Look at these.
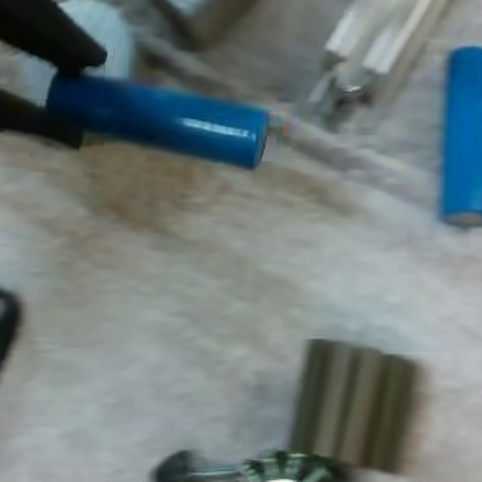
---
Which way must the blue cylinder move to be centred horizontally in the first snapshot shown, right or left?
Right
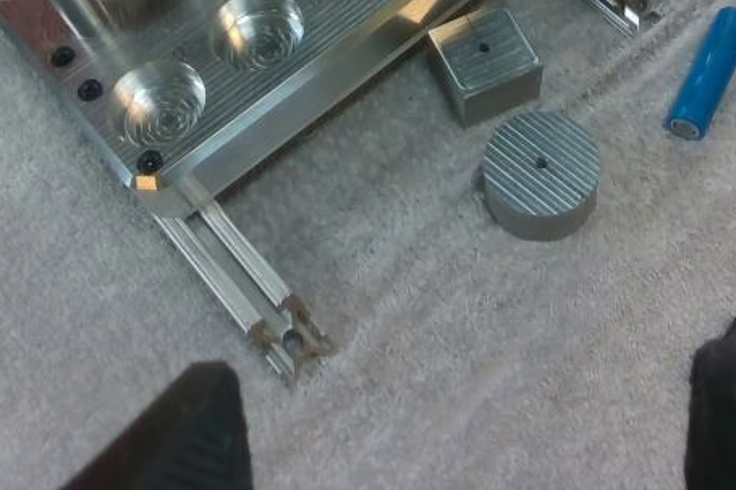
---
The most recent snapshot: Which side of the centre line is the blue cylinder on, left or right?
Right
